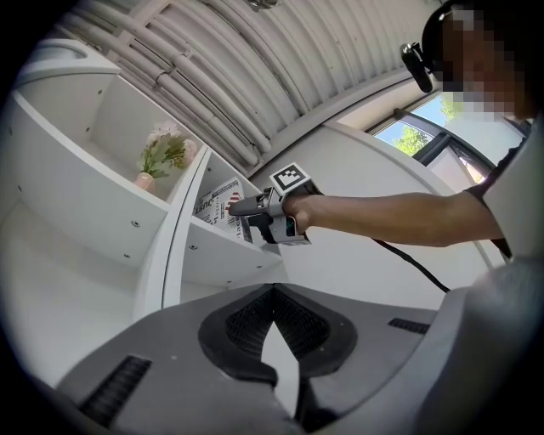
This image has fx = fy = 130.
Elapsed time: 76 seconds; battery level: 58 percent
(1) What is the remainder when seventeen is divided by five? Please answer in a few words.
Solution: Two
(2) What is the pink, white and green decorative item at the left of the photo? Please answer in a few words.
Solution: Flowers in a vase
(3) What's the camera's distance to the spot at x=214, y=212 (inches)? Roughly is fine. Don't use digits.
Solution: Fourteen inches.
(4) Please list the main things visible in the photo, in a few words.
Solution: Shelves, flowers, vase, grippers, person, window
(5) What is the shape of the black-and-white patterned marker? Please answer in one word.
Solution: Square
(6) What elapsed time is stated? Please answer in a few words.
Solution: 76 seconds
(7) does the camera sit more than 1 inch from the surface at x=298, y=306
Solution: Yes.
